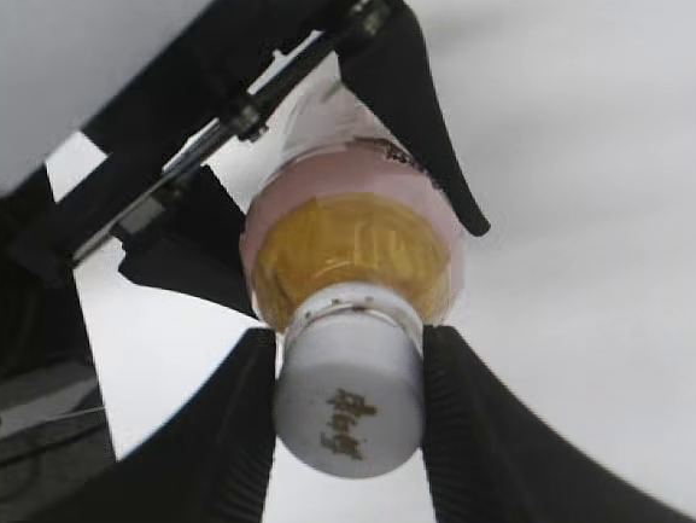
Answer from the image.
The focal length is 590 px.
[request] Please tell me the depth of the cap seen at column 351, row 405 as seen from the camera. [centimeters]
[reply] around 10.9 cm
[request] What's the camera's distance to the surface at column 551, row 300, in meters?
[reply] around 0.325 m
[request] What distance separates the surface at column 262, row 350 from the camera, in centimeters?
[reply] around 10.6 cm
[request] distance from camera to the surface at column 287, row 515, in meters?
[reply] around 0.333 m
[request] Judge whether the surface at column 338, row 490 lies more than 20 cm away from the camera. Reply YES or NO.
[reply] YES
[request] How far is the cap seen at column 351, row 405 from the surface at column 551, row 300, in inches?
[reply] around 9.6 in
